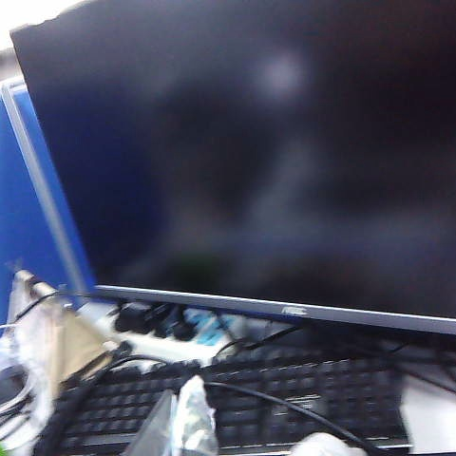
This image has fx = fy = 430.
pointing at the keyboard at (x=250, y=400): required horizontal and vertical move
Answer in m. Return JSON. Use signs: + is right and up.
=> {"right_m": 0.041, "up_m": -0.343}
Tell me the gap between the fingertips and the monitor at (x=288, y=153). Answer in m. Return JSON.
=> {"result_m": 0.334}
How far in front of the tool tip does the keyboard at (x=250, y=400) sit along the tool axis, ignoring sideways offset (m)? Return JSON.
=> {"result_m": 0.255}
